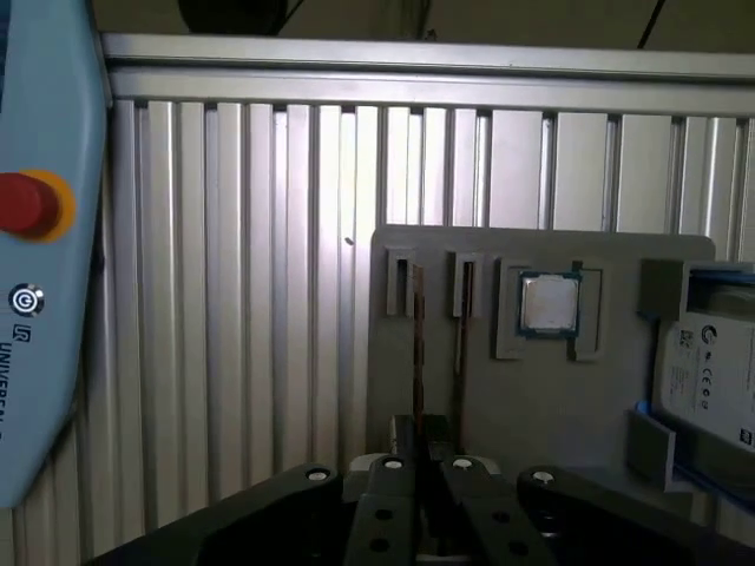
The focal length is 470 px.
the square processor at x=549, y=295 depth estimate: 26.3 centimetres
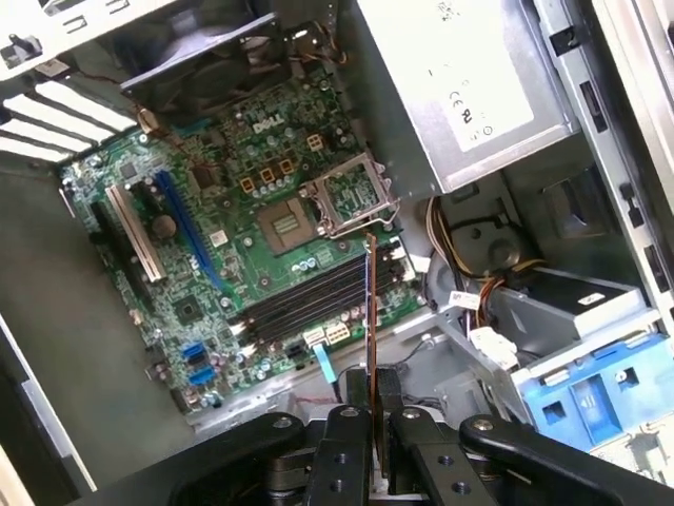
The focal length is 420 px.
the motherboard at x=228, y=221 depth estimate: 36.0 centimetres
